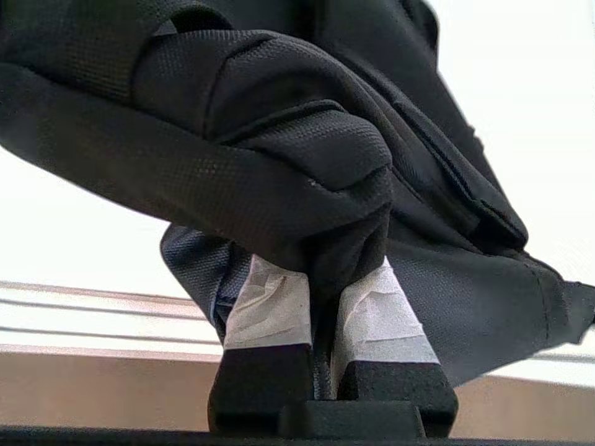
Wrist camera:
Estimate the distance that separates the spot at (4, 264) and the spot at (467, 35).
A) 0.744 m
B) 2.059 m
C) 1.045 m
D) 1.467 m
Answer: A)
In this picture, how far from the camera is the spot at (28, 308)?
A) 0.280 m
B) 0.129 m
C) 0.607 m
Answer: C)
Depth estimate for the spot at (4, 264), please.
A) 0.164 m
B) 0.605 m
C) 1.160 m
D) 0.315 m
Answer: B)
Find the distance between the spot at (546, 151) and the camera.
A) 0.994 m
B) 0.506 m
C) 0.258 m
D) 1.952 m
Answer: B)
Please report the distance between the lens and the spot at (564, 20).
A) 1.286 m
B) 0.614 m
Answer: B)
How far off is the spot at (467, 35) from whoever took this picture?
A) 0.516 m
B) 0.146 m
C) 0.274 m
Answer: A)
